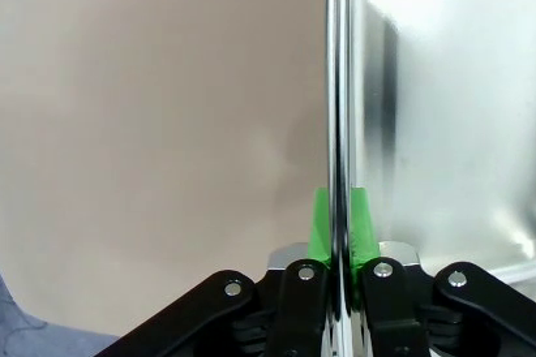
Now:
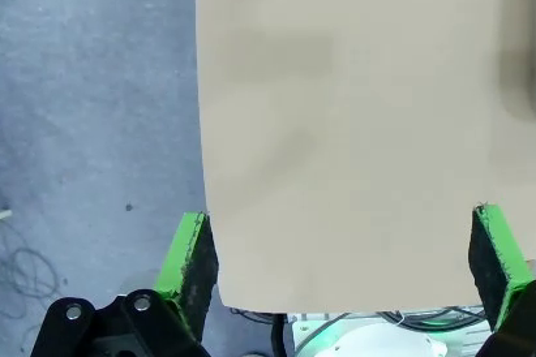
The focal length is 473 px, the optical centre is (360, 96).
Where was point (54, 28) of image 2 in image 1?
hidden
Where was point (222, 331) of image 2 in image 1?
hidden
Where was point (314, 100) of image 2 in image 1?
[18, 149]
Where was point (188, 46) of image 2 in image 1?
hidden
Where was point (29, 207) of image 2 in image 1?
out of view
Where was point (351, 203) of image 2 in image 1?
[74, 242]
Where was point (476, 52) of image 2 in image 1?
[132, 103]
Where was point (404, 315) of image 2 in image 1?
hidden
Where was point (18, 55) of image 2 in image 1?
out of view
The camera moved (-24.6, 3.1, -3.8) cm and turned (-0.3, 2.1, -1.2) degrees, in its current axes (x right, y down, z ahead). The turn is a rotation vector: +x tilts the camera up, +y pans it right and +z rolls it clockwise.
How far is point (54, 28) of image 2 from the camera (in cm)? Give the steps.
Match in image 1: hidden, so can't triangulate
Estimated depth ~ 110.7 cm
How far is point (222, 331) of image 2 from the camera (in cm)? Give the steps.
Match in image 1: hidden, so can't triangulate
Estimated depth ~ 146.9 cm
